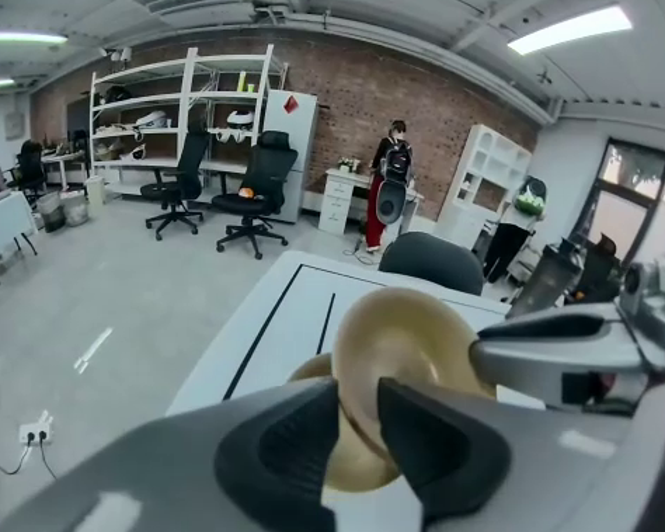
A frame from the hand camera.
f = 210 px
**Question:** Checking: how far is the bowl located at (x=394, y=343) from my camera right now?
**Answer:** approx. 15 centimetres

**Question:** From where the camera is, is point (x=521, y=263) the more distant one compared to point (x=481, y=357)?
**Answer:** yes

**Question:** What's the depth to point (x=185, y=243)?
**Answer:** approx. 187 centimetres

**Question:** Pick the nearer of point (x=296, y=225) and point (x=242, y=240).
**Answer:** point (x=242, y=240)

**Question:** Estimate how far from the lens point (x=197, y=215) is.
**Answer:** approx. 238 centimetres

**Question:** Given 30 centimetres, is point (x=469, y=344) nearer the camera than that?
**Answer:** yes

